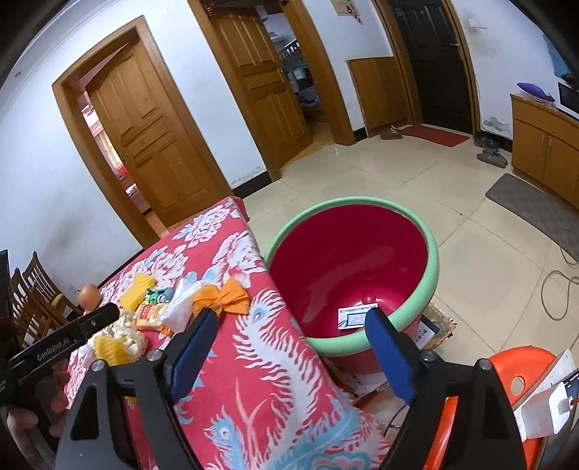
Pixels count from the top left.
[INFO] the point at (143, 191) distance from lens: 1.866 m
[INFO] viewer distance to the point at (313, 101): 3.126 m
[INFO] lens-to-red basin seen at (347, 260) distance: 0.417 m
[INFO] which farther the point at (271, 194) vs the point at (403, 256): the point at (271, 194)
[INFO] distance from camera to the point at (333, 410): 0.130 m
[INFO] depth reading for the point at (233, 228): 0.380 m
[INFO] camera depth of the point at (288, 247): 0.364 m
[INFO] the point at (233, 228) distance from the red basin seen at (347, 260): 0.220 m
